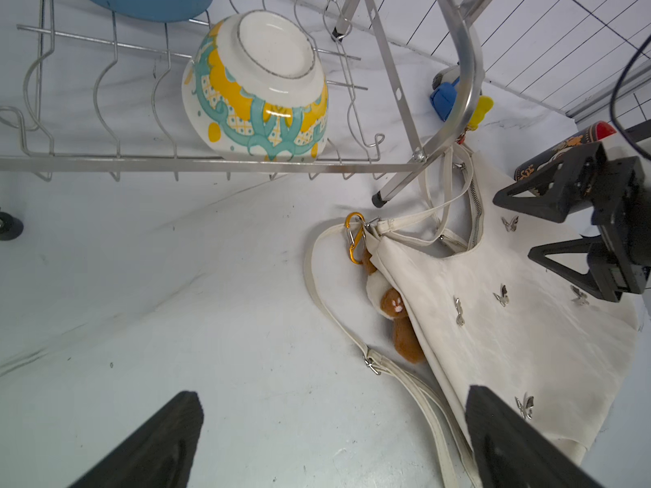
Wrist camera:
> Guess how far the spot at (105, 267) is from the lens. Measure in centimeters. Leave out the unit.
19.2
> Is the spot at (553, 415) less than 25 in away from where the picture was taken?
yep
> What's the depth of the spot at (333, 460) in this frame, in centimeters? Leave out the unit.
22.4
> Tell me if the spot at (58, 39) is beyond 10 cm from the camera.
yep
